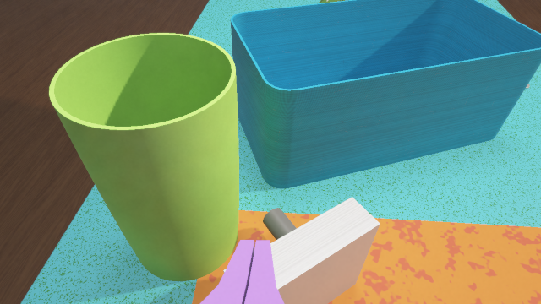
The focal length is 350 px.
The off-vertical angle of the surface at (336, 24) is 0 deg.
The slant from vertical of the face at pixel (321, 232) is 90 deg.
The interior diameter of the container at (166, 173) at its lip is 8.4 centimeters.
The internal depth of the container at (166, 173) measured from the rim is 14.0 centimeters.
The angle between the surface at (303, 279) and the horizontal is 90 deg.
